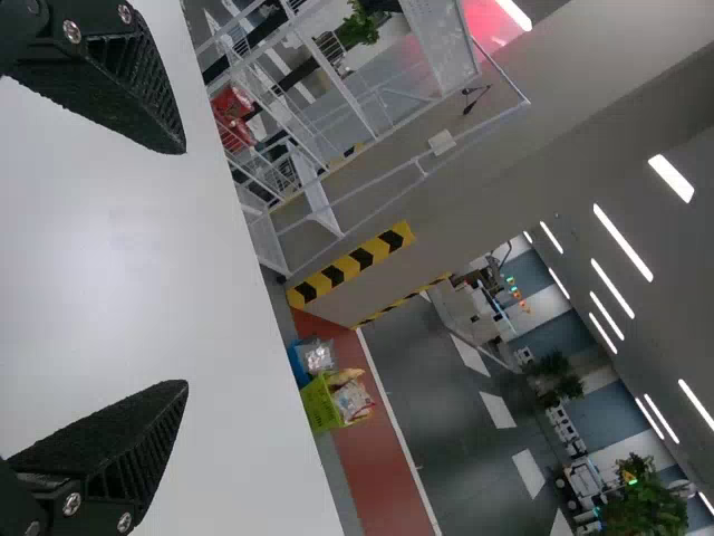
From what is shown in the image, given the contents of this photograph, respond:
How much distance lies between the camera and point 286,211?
103.83 inches

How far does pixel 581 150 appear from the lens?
7.303ft

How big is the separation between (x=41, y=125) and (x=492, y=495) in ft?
14.964

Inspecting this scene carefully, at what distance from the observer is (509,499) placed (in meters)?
4.497

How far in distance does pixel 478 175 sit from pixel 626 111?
754 millimetres

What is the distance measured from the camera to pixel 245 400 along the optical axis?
41.1 cm

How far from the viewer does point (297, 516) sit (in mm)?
385

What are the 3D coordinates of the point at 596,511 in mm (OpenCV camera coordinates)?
(4058, 4284, 7541)

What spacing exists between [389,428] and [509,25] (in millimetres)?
2577

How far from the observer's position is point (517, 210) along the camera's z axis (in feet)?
8.281

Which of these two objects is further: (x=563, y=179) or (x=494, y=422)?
(x=494, y=422)

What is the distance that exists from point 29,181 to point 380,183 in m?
2.171

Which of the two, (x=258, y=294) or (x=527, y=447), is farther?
(x=527, y=447)

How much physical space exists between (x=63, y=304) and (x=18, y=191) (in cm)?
9.5

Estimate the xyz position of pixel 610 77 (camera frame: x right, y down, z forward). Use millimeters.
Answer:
(1163, -881, 2036)

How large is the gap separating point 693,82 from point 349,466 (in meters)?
2.482

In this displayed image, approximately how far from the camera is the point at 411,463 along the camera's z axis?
282.0cm

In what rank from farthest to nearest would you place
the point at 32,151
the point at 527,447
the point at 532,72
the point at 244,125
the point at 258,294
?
the point at 527,447
the point at 532,72
the point at 244,125
the point at 258,294
the point at 32,151

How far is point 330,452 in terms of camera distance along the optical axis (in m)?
2.059

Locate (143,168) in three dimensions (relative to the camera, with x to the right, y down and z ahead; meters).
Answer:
(-0.237, -0.106, 0.474)

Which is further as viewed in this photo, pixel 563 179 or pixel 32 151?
pixel 563 179

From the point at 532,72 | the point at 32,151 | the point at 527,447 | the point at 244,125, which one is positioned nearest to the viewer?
the point at 32,151

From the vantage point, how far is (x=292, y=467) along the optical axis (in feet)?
1.366
